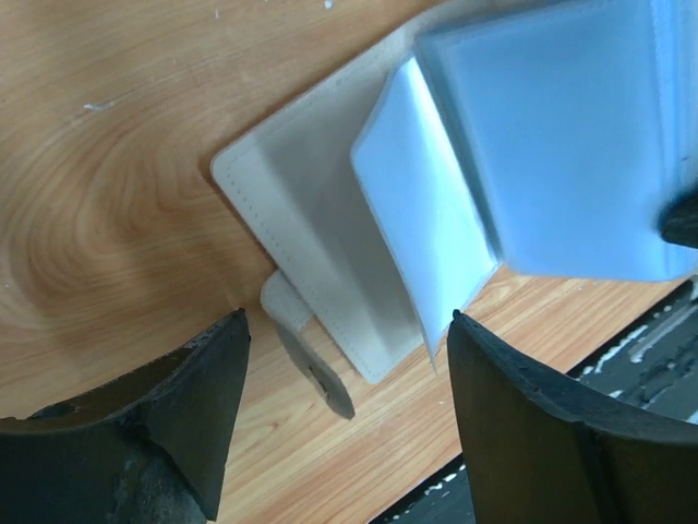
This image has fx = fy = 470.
the surface at <137, 79> distance to camera (meters) = 0.119
distance camera to the surface at <642, 150> (meters) = 0.125
sensor-to-surface at <636, 337> distance (meters) = 0.276
the surface at <363, 436> rearward offset from the surface at <65, 166> (meters) = 0.077
closer to camera (the surface at <304, 237> vs the surface at <97, 51>) = surface at <97, 51>
line length the surface at <137, 79> to the surface at <636, 337> (meters) = 0.288
est. distance the surface at <642, 150> to the surface at <65, 166> (meters) = 0.150
